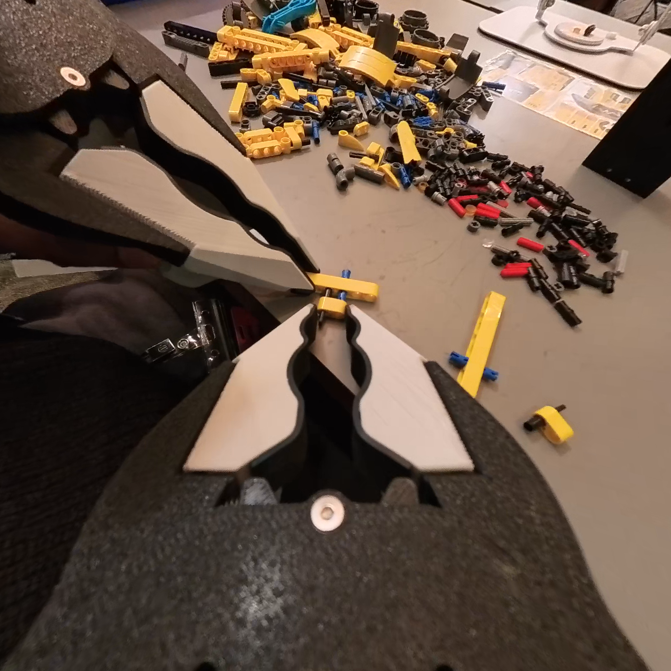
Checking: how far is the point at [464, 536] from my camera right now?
~5 cm.
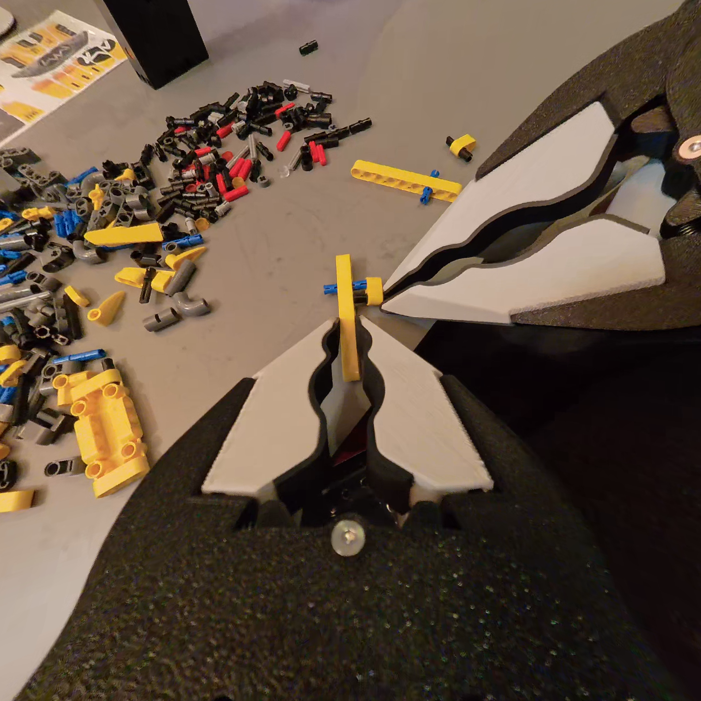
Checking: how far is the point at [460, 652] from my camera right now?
~4 cm.
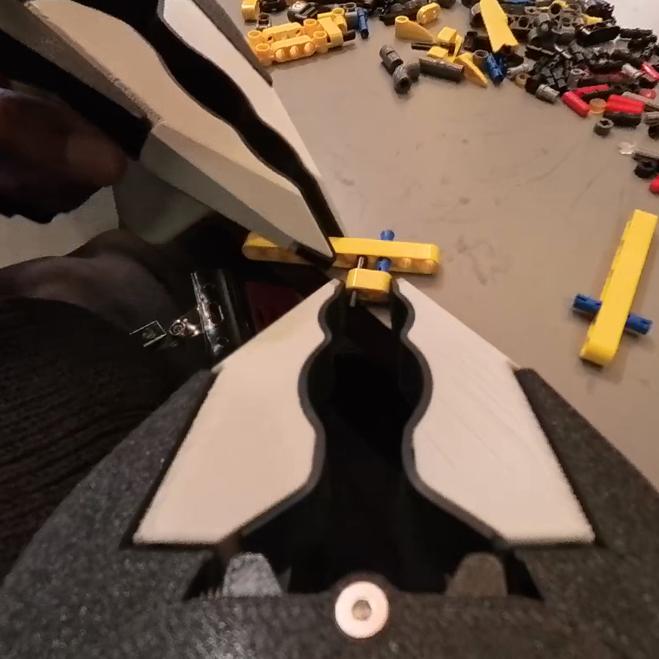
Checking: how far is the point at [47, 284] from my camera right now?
~27 cm.
